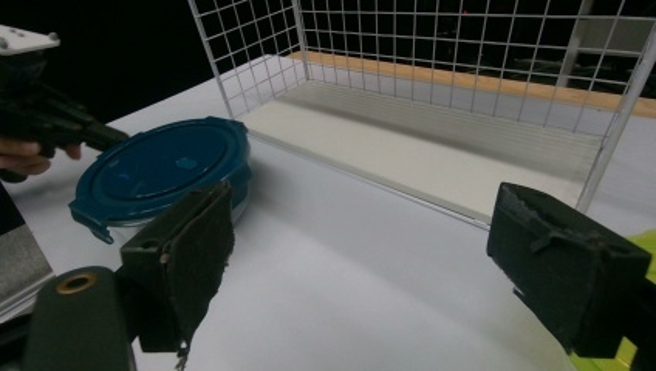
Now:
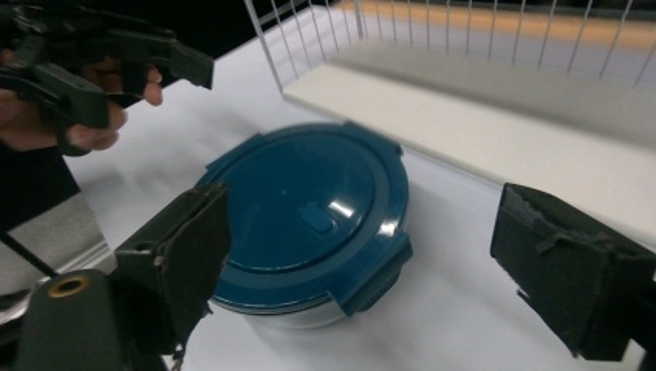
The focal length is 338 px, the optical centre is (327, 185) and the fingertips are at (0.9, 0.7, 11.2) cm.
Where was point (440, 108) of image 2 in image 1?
[371, 138]
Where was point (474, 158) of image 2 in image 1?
[398, 176]
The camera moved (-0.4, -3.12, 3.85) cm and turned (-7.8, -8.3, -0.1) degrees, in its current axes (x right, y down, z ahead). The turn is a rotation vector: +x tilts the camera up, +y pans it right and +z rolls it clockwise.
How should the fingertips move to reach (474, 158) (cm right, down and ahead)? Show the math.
Same point in image 1: (398, 176)
Lens distortion: small
Without the rotation = (398, 176) rotated by (7.8, 8.3, 0.1) degrees = (453, 128)
Shift in y = 128 - 158 = -30 px
Pixels from centre = 128 - 185 = -57 px
Depth = (focal length × move down - pixels from centre × move ahead) / shift = (338 × (-3.12) - (-57) × 3.85) / (-30) = (-1054.56 - (-219.45)) / (-30) = -835.11 / (-30) = 27.8 cm
Right of the camera = (x - centre x) × depth / focal length = (474 - 327) × 27.8 / 338 = 12.1 cm
Down from the camera = (y - centre y) × depth / focal length = (158 - 185) × 27.8 / 338 = -2.2 cm
From the fingertips = (right, down, depth) - fingertips = (12.1, -2.2, 27.8) - (0.9, 0.7, 11.2) = (11.2, -2.9, 16.6) cm
Would closing now pinch that exact spot? no
